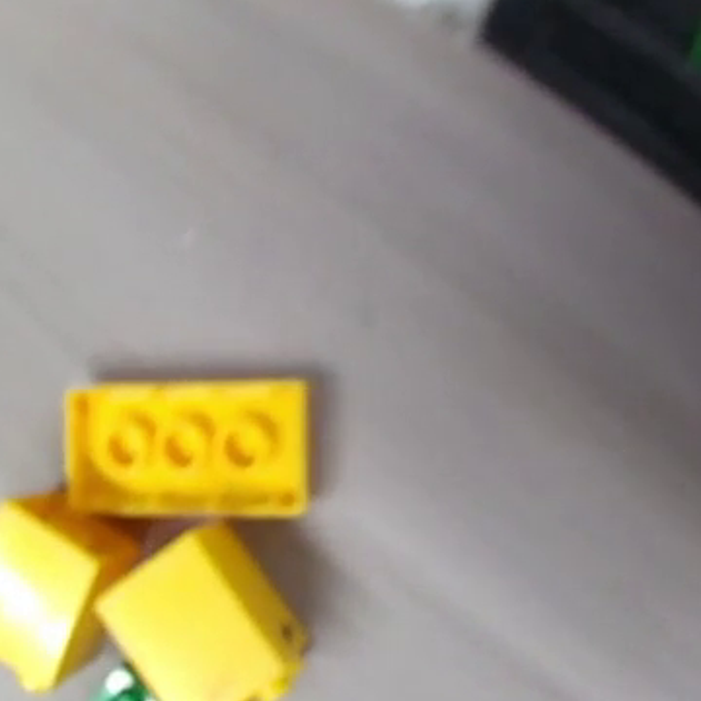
Is the yellow brick near column 150, row 446 under 6.8cm across?
Yes
Should the yellow brick near column 150, row 446 go down or up in the frame in order to reach the small yellow lego near column 199, row 620?
down
To get the small yellow lego near column 199, row 620 to the horizontal middle of the wrist-camera image, which way does it need to be moved sideways?
right
